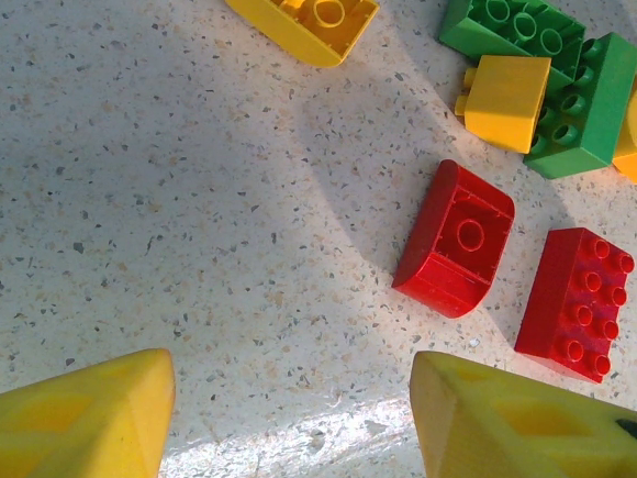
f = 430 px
If the camera photo were rotated 180 degrees, which side of the yellow lego @ <501, 107> would the yellow brick @ <626, 152> appear on: right or left?
Answer:
left
For someone standing across from the camera and looking straight back at it, is the yellow brick @ <626, 152> to the right or left of the yellow lego @ <501, 107>?
Answer:
left
